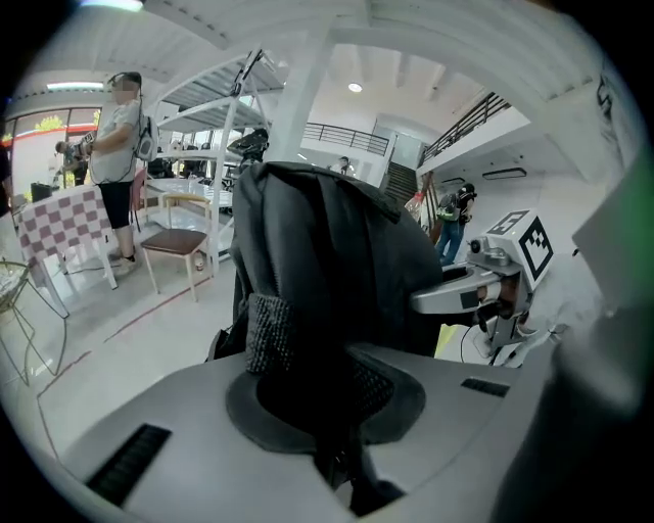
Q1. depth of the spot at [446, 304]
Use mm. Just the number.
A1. 133

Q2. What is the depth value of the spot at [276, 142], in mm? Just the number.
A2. 1133

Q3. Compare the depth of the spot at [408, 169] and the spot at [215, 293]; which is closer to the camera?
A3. spot at [215, 293]

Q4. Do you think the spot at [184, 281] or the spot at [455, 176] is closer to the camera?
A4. spot at [184, 281]

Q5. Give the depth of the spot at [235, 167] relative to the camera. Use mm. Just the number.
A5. 3081

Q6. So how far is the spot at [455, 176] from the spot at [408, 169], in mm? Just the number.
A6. 2695

